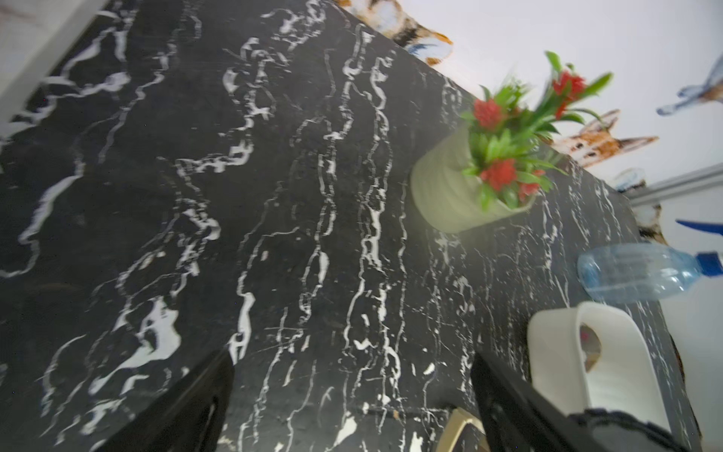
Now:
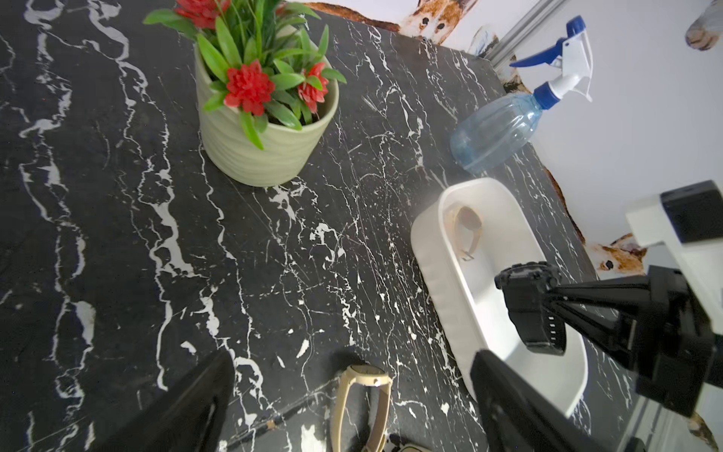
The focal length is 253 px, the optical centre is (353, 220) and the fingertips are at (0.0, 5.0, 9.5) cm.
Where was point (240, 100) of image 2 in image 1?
[488, 177]
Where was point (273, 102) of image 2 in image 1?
[509, 187]
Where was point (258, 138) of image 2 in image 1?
[487, 205]
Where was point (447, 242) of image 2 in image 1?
[580, 350]
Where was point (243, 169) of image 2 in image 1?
[436, 212]
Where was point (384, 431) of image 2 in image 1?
out of view
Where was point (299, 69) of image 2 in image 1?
[532, 172]
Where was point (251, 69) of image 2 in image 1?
[508, 162]
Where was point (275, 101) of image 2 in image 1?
[510, 186]
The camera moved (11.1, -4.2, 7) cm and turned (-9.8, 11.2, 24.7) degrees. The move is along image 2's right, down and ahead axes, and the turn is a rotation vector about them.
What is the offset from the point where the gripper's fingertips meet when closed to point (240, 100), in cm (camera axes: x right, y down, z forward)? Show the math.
In image 1: (488, 177)
Lens distortion: small
Corrected for the turn = (488, 177) rotated by (9.8, -11.2, -24.7) degrees = (399, 94)
Disparity in x = 399 - 240 = 159 px
Pixels from centre = 399 - 353 = 46 px
Depth = (focal length * move right - pixels from centre * move ahead) / disparity = (253 * 11.1 - 46 * 7) / 159 = (2808.3 - 322) / 159 = 2486.3 / 159 = 15.6 cm
Right of the camera: about -7.0 cm
Down from the camera: about -7.0 cm
From the fingertips = (right, down, depth) - fingertips = (-7.0, -7.0, 15.6) - (0.0, 5.0, 9.5) = (-7.0, -12.0, 6.1) cm
Between the fingers? no
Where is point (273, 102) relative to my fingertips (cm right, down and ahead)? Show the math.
In image 1: (509, 187)
Lens distortion: small
Corrected for the turn = (509, 187) rotated by (9.8, -11.2, -24.7) degrees = (420, 97)
Disparity in x = 420 - 273 = 147 px
Pixels from centre = 420 - 353 = 67 px
Depth = (focal length * move right - pixels from centre * move ahead) / disparity = (253 * 11.1 - 67 * 7) / 147 = (2808.3 - 469) / 147 = 2339.3 / 147 = 15.9 cm
Right of the camera: about -5.0 cm
Down from the camera: about -7.0 cm
From the fingertips = (right, down, depth) - fingertips = (-5.0, -7.0, 15.9) - (0.0, 5.0, 9.5) = (-5.0, -12.0, 6.4) cm
Between the fingers? no
